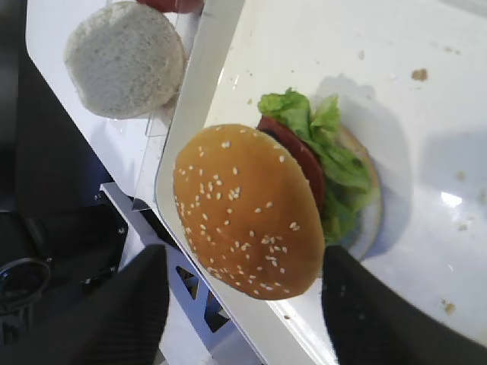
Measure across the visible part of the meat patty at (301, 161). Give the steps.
Physical size ≈ 4.7 cm
Opposite edges: (266, 116), (324, 191)
Apparent size = √((324 - 266)² + (191 - 116)²) = 95 px
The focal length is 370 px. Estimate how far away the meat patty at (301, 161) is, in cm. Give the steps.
Distance from the camera = focal length · physical size / apparent size = 370 · 4.7 / 95 = 18.3 cm
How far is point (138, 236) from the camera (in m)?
0.470
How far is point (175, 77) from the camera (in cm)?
29.7
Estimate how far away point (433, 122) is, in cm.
16.8
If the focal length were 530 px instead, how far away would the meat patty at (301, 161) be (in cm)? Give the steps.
Distance from the camera = focal length · physical size / apparent size = 530 · 4.7 / 95 = 26.2 cm
